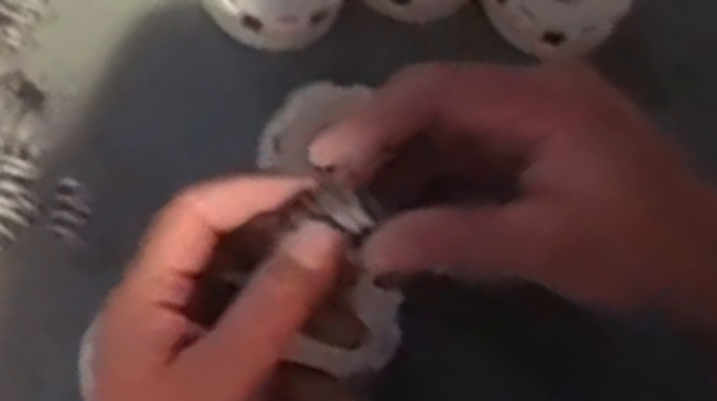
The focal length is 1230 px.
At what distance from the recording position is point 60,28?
0.546m

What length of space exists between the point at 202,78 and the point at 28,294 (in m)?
0.133

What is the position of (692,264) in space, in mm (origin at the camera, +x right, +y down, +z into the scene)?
(110, 21, 437)

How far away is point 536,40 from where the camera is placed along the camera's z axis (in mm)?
590

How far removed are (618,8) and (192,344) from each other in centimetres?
29.6

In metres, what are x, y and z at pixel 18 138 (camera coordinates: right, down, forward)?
(-0.143, -0.026, 0.506)

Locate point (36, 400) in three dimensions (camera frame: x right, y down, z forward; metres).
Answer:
(-0.127, 0.080, 0.480)

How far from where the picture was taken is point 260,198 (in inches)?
16.80

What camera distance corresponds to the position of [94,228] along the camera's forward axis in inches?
19.83

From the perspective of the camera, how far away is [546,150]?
42.5 centimetres

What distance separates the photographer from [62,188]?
0.505 metres

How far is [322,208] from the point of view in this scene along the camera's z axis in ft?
1.366

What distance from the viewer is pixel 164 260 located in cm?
41.7

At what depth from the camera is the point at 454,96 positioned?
41.7cm
